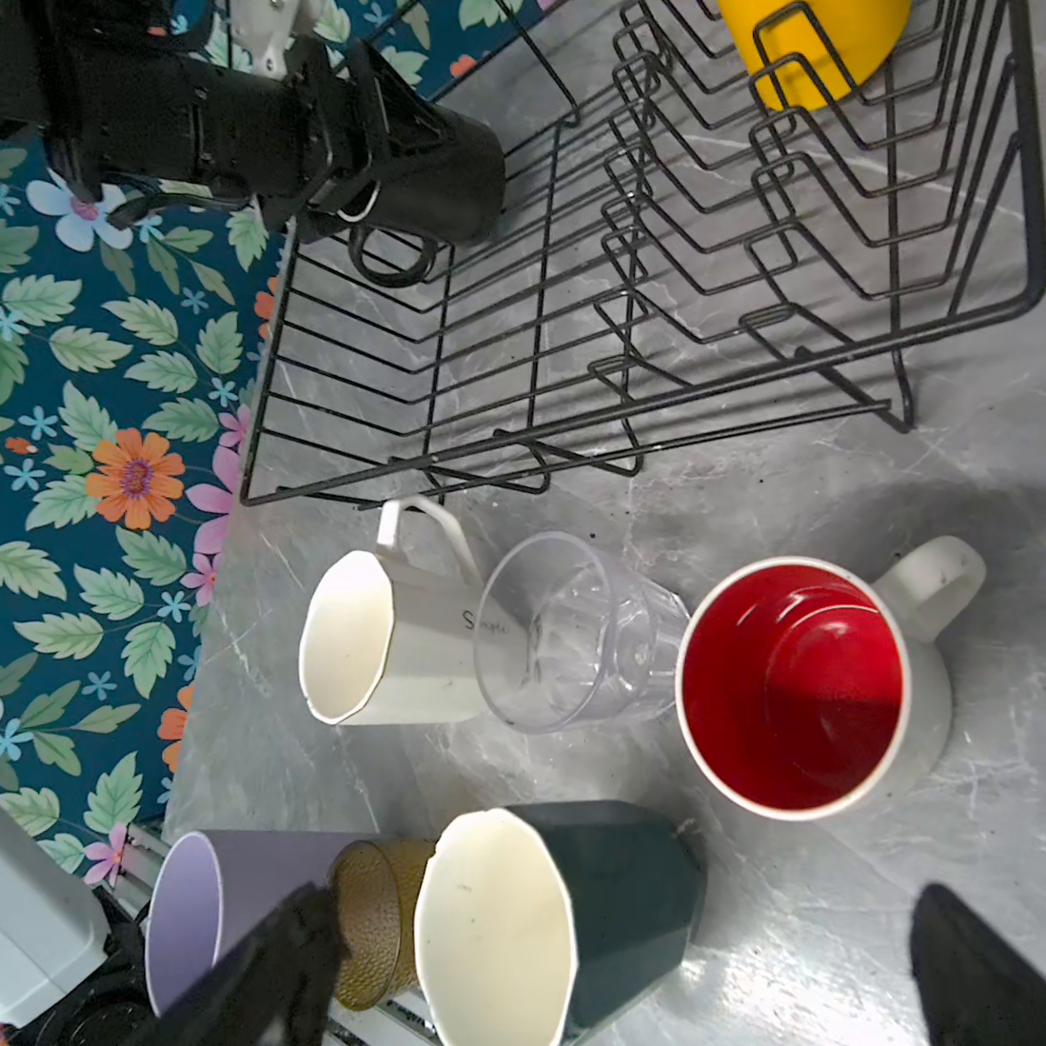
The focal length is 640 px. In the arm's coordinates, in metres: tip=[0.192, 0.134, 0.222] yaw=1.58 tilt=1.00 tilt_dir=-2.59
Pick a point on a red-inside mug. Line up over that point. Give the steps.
Red-inside mug: at (794, 681)
Spot straight below the gripper: (941, 836)
Offset right in the picture ≈ -0.049 m
Offset up in the picture ≈ 0.060 m
Picture right, in the arm's axes = (cos(yaw), sin(yaw)) = (cos(1.58), sin(1.58)) = (-0.009, 1.000)
Picture up, in the arm's axes = (-sin(yaw), cos(yaw)) = (-1.000, -0.009)
Move = offset right × picture right + offset up × picture up = -0.049 × (-0.009, 1.000) + 0.060 × (-1.000, -0.009) = (-0.060, -0.050) m
Target = tip + move = (0.192, 0.134) + (-0.060, -0.050) = (0.132, 0.084) m
Distance to move = √((-0.060)² + (-0.050)²) = 0.078 m
Lined up before the move (within 0.02 m)? 0.078 ≥ 0.02, so no
